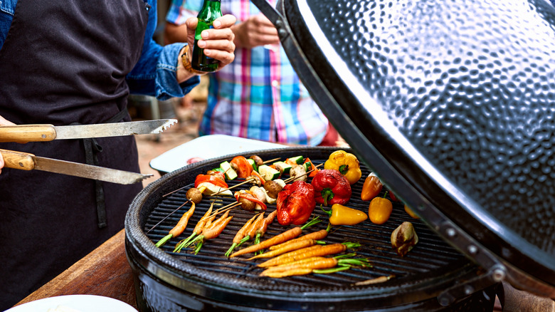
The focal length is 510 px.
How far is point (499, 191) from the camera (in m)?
0.586
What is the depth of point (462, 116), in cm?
58.8
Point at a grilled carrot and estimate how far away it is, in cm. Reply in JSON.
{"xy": [313, 266], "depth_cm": 74.5}
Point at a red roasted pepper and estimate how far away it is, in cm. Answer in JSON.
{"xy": [295, 203], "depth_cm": 87.7}
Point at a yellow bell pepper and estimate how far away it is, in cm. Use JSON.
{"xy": [344, 215], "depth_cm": 87.3}
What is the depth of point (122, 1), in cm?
110.1
